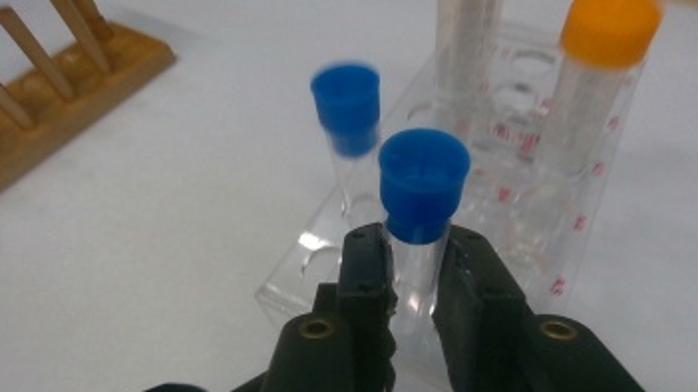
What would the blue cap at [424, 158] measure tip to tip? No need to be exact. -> My estimate is 2 centimeters.
